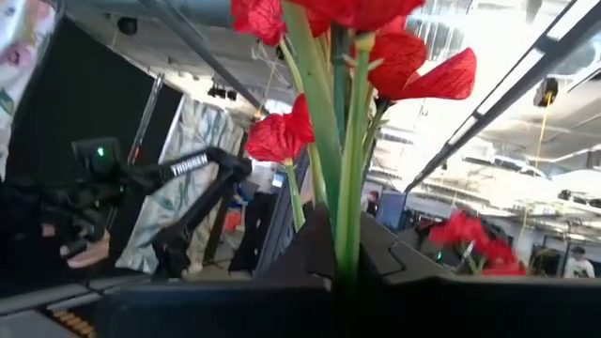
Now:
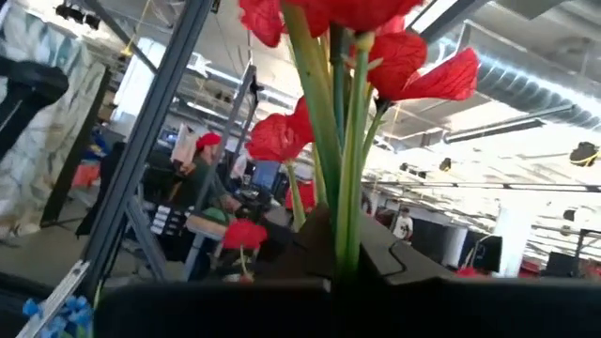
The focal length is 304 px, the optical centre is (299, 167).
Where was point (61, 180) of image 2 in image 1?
[215, 226]
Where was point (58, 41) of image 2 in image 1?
[213, 116]
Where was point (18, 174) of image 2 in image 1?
hidden
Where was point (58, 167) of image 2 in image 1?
[213, 215]
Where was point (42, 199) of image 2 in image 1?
[203, 242]
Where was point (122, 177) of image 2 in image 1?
[275, 222]
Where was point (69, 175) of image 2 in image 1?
[221, 221]
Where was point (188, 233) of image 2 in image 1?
hidden
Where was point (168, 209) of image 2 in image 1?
hidden
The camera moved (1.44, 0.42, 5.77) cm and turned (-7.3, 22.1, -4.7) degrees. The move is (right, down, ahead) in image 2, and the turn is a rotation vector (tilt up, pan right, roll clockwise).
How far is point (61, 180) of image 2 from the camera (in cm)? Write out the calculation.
Match in image 1: (215, 226)
Lens distortion: small
Corrected for the turn = (215, 226) rotated by (7.3, -22.1, 4.7) degrees = (64, 181)
Parallax in x = 64 - 61 = 3 px, too small to triangulate
Depth by eye ≈ 284.4 cm
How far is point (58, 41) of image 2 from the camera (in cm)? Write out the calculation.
Match in image 1: (213, 116)
Lens distortion: small
Corrected for the turn = (213, 116) rotated by (7.3, -22.1, 4.7) degrees = (64, 44)
Parallax in x = 64 - 58 = 6 px, too small to triangulate
Depth by eye ≈ 237.5 cm
